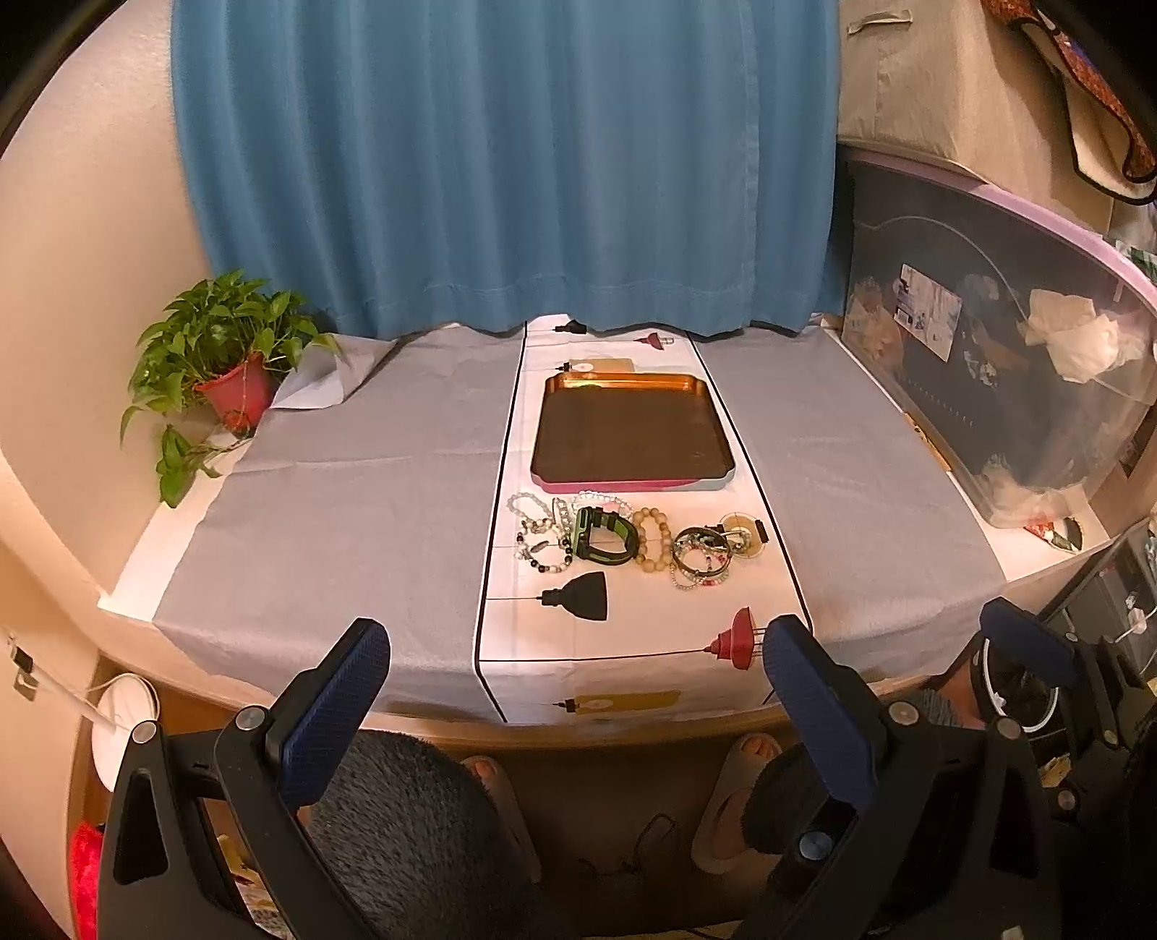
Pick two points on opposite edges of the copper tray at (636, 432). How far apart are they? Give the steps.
Actual size ≈ 26.4 cm
Edge pixels: (536, 432), (724, 432)
Size in pixels = 724 - 536 = 188 px
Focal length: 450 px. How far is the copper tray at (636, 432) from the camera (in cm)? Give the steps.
Distance from the camera = focal length * actual size / size in pixels = 450 * 26.4 / 188 = 63.2 cm
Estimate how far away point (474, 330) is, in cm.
88.0
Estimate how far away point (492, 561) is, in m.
0.47
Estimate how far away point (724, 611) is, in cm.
40.5
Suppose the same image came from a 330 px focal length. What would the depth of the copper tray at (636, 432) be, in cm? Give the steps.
Distance from the camera = focal length * actual size / size in pixels = 330 * 26.4 / 188 = 46.3 cm
